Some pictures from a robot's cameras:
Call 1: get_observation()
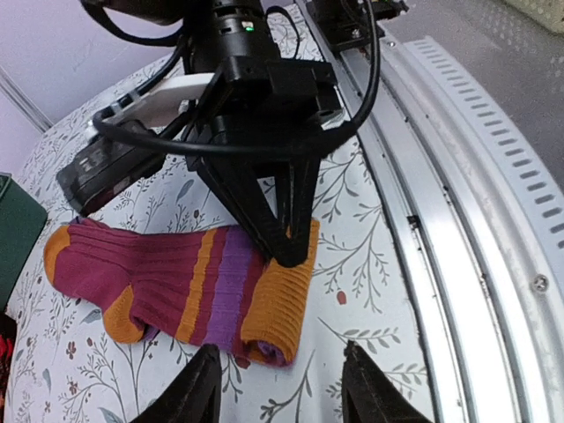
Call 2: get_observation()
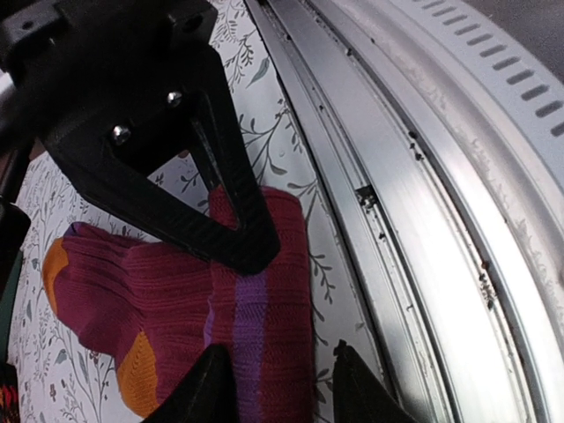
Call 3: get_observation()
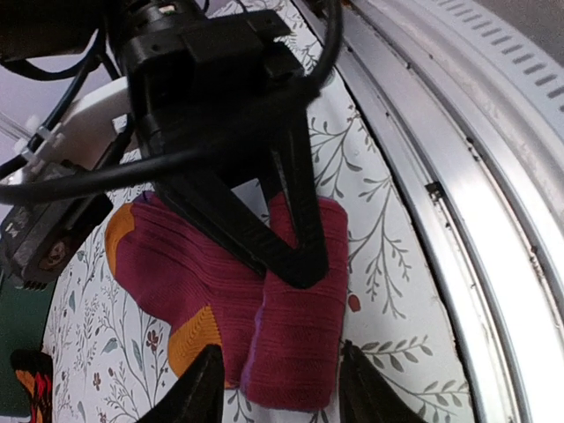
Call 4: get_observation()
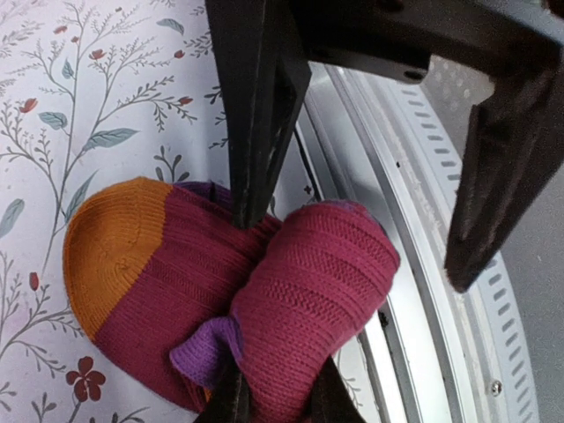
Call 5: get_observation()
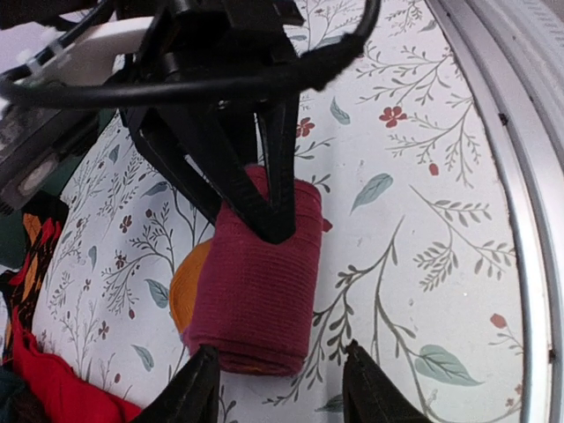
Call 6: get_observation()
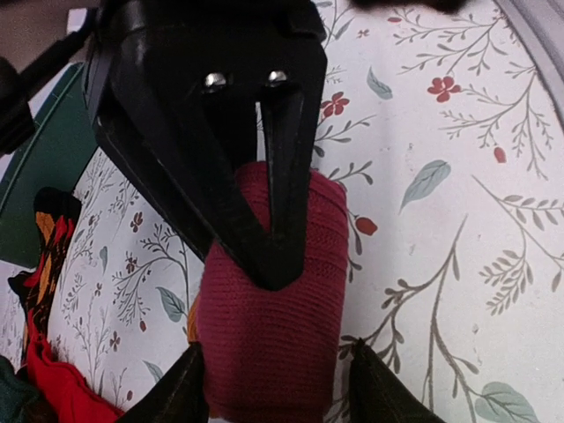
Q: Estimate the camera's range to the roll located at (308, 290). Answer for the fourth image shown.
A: Approx. 0.079 m.
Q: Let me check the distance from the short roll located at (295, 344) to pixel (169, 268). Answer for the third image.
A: Approx. 0.115 m.
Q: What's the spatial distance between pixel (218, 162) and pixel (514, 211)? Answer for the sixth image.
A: Approx. 0.112 m.
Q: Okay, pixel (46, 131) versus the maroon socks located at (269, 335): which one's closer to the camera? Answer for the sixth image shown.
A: The maroon socks located at (269, 335).
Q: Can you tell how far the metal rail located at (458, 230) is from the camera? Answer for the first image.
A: Approx. 0.160 m.
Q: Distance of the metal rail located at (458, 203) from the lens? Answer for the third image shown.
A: Approx. 0.121 m.
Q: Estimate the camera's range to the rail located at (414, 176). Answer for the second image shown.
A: Approx. 0.113 m.
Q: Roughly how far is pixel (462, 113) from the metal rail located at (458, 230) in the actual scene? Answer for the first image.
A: Approx. 0.108 m.
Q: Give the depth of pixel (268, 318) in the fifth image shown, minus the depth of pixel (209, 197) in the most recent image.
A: 0.033 m.
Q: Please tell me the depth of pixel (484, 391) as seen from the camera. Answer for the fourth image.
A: Approx. 0.125 m.
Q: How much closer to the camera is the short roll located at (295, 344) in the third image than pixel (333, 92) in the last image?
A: 0.066 m.
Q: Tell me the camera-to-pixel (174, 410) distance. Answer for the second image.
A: Approx. 0.056 m.
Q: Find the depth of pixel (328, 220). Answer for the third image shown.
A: Approx. 0.131 m.
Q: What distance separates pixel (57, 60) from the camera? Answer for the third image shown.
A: Approx. 0.488 m.
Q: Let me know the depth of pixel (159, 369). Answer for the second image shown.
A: Approx. 0.116 m.
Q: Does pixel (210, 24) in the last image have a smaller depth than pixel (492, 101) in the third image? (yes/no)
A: Yes.
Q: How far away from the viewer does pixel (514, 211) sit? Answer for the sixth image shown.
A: Approx. 0.095 m.
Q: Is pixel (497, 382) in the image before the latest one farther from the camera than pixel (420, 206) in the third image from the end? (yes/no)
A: No.
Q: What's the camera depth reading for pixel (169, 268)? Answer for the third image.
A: Approx. 0.187 m.
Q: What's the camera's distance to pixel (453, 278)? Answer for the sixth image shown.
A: Approx. 0.099 m.
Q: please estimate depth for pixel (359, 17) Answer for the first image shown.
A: Approx. 0.329 m.
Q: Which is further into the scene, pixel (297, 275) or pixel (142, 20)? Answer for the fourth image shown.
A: Pixel (142, 20).
